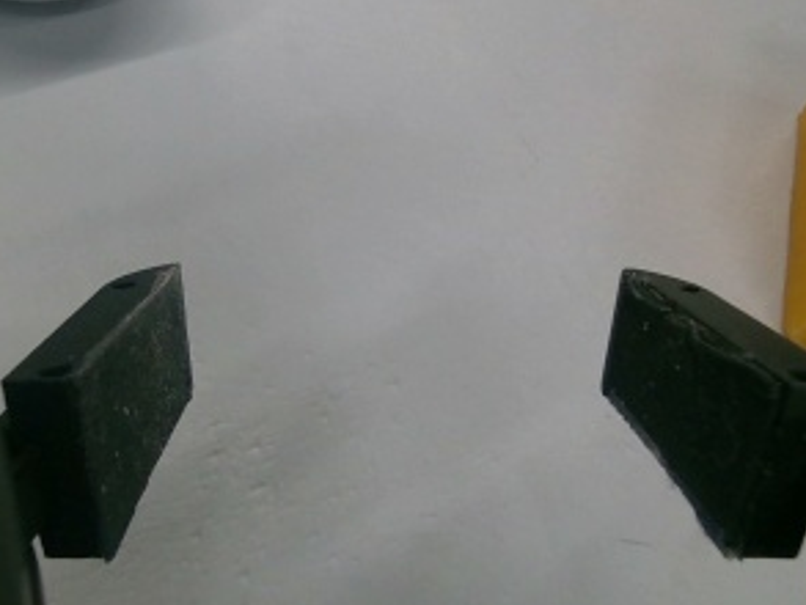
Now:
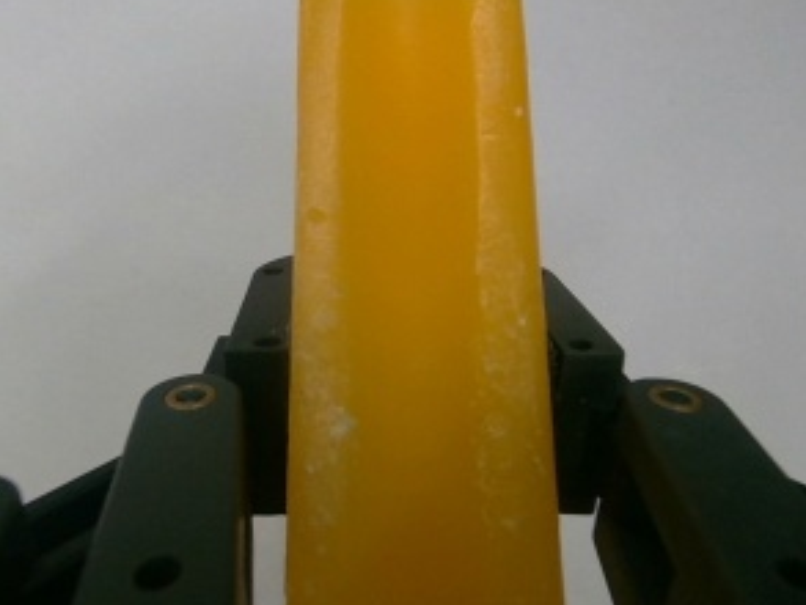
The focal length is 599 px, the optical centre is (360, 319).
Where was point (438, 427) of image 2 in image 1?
out of view
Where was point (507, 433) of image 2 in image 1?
moved
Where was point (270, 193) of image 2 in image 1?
[607, 30]
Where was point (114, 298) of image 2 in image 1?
[460, 51]
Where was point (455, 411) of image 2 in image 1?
out of view
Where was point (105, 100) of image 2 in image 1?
out of view
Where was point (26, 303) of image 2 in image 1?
[382, 28]
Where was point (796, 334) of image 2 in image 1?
out of view
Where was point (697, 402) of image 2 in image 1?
on the gripper
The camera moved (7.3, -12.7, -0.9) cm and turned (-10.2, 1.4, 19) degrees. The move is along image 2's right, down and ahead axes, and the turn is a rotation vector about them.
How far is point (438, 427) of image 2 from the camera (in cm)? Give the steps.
In image 1: out of view, so can't triangulate
Estimated depth: about 6.3 cm
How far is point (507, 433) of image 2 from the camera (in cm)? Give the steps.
In image 1: it moved, so can't triangulate
Estimated depth: about 6.3 cm
